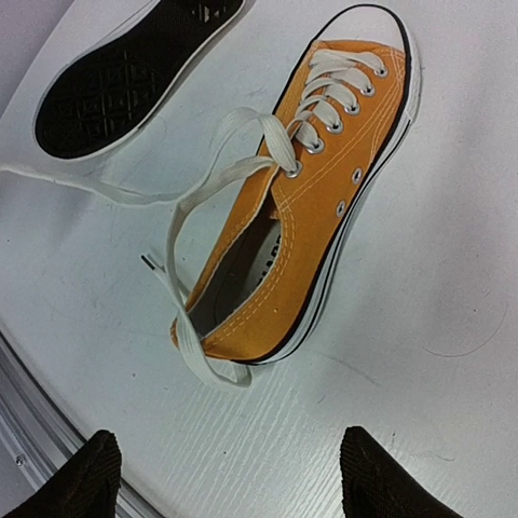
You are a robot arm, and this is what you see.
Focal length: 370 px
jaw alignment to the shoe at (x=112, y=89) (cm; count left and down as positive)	10.4, -9.1
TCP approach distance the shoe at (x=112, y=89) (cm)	26.4
